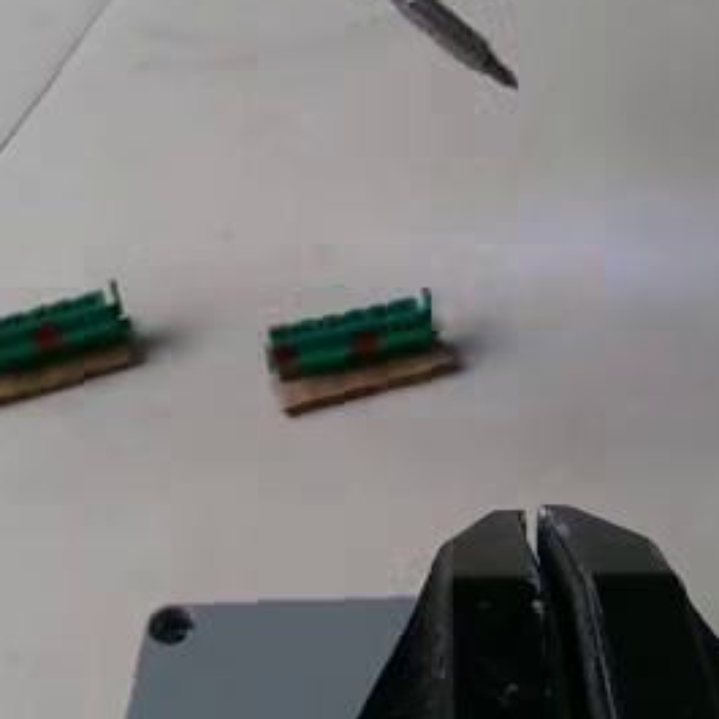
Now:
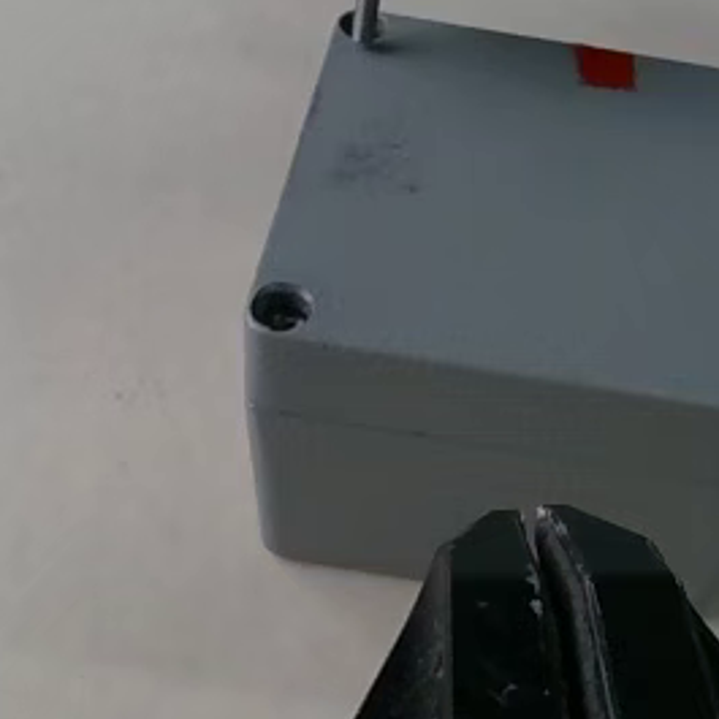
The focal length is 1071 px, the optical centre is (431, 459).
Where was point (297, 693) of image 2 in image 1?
out of view
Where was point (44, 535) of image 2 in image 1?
out of view
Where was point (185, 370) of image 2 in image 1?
out of view
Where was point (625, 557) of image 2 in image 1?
on the gripper
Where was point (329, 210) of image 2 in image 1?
out of view
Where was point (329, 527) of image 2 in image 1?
out of view
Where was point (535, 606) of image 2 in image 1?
on the gripper
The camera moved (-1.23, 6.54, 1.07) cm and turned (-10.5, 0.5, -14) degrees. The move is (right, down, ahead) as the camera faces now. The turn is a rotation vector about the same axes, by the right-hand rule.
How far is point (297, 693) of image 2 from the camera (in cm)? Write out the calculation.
Match in image 1: out of view, so can't triangulate
Depth by eye ≈ 16.8 cm
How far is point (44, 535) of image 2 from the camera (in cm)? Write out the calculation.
Match in image 1: out of view, so can't triangulate
Depth by eye ≈ 17.9 cm
